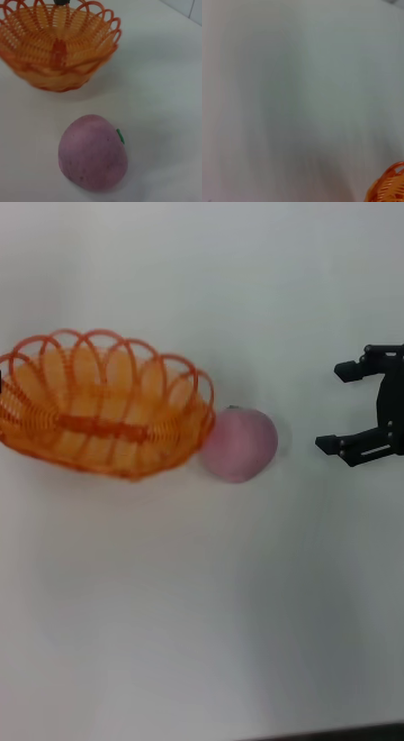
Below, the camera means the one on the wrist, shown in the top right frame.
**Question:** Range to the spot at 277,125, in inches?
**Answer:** 9.9 in.

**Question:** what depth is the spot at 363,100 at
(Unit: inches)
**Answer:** 13.4 in.

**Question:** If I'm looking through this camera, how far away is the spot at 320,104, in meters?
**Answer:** 0.293 m.

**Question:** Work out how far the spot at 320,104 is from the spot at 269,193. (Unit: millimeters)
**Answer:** 113 mm.

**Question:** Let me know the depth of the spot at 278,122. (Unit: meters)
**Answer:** 0.253 m.

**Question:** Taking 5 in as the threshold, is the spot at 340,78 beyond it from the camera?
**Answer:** Yes.

